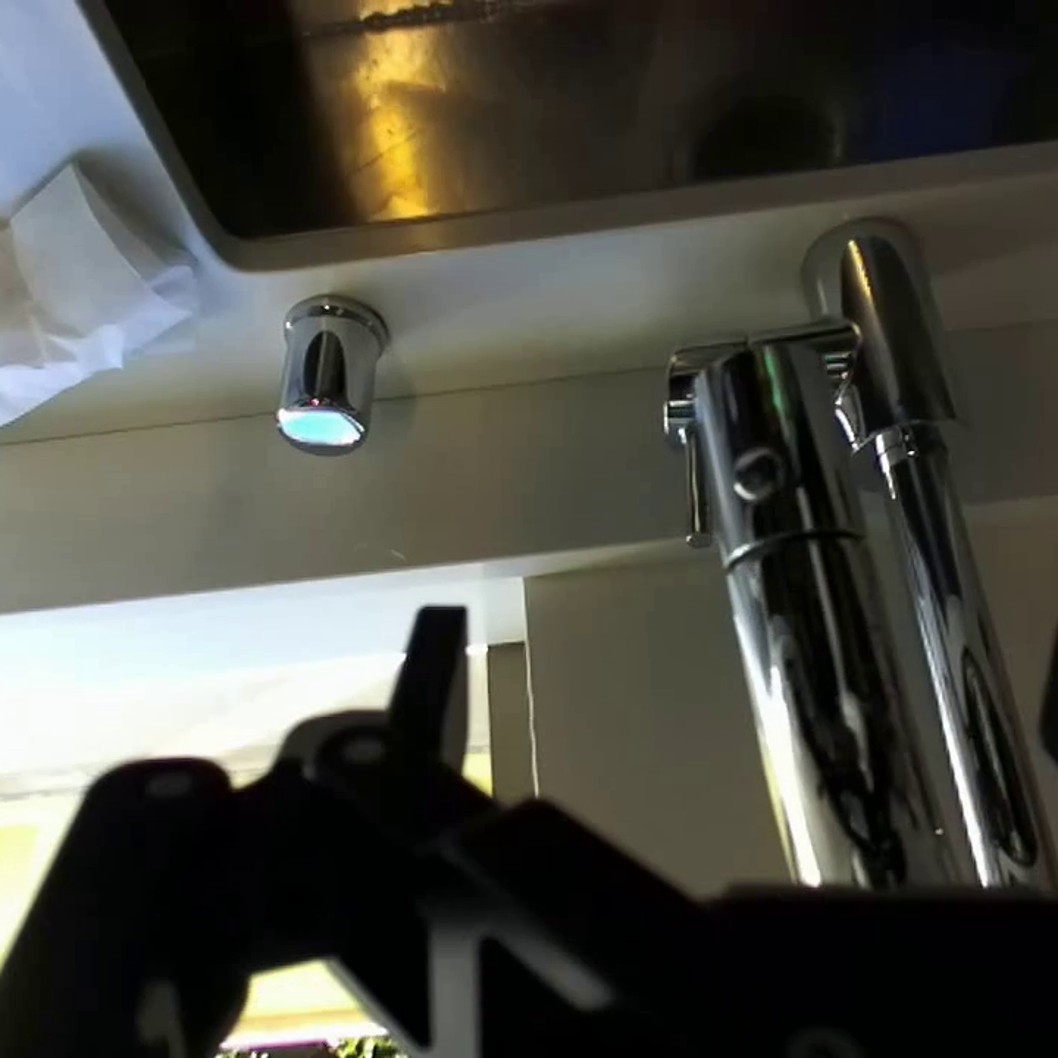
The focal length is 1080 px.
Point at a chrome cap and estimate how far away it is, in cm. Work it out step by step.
Position in the image: (331, 369)
Edges: (327, 454), (338, 295)
Size in pixels = √((338 - 327)² + (454 - 295)²) = 159 px
Actual size ≈ 7.3 cm
Depth = focal length × actual size / size in pixels = 1080 × 7.3 / 159 = 49.6 cm
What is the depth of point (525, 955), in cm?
8.6
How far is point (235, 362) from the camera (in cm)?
52.4
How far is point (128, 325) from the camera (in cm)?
43.4
